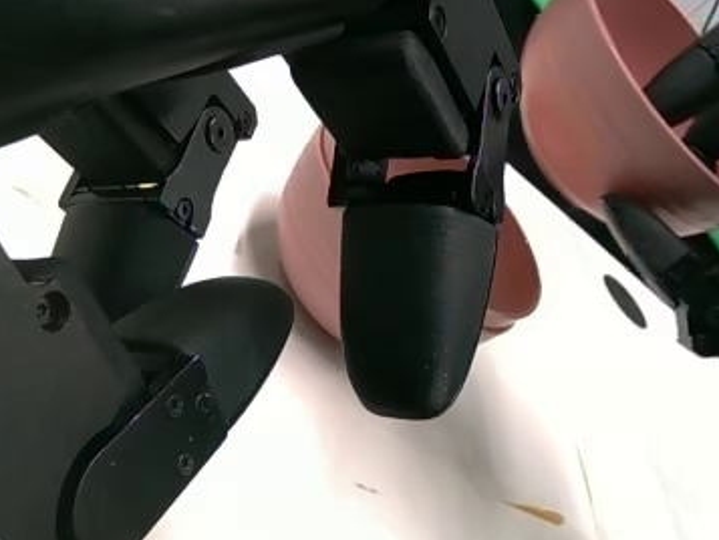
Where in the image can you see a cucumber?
Cucumber not found

Which is farther from the spot the photo was taken from, point (x=242, y=466) or point (x=434, y=456)?
Point (x=434, y=456)

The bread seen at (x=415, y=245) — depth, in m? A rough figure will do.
Can't see any bread

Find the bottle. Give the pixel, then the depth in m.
Can't see any bottle

At what distance from the camera does the held bowl seen at (x=623, y=97) appear, in m? A rough figure will do.
0.25 metres

